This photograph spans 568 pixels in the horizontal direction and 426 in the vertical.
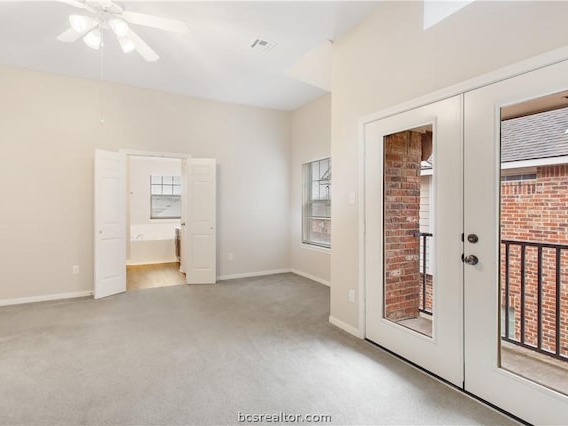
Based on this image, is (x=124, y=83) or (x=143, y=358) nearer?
(x=143, y=358)

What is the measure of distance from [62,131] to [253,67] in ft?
9.24

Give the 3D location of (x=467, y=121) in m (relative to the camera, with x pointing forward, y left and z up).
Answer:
(2.00, -1.21, 0.60)

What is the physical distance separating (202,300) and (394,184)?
2.93 m

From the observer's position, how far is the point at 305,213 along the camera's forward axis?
5734mm

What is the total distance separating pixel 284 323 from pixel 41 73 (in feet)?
15.1

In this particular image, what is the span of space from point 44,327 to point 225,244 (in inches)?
108

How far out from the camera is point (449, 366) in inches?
83.4

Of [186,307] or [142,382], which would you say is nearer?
[142,382]

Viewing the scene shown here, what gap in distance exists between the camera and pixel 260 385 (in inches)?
84.4

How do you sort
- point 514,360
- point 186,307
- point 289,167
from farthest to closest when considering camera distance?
point 289,167, point 186,307, point 514,360

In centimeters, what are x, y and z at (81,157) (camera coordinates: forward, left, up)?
(437, 291, 80)

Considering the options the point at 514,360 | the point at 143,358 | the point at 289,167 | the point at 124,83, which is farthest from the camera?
the point at 289,167

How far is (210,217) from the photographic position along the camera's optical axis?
5.14m

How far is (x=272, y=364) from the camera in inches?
95.7

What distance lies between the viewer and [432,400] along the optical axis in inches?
76.9

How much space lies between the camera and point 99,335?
9.86ft

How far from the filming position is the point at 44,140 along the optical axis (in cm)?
416

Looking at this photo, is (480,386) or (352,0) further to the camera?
(352,0)

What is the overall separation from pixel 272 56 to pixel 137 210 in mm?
5492

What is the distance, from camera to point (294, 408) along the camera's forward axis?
1897 mm

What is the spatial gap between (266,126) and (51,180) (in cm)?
349

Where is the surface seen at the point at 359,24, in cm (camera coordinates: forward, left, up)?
(293, -73, 182)
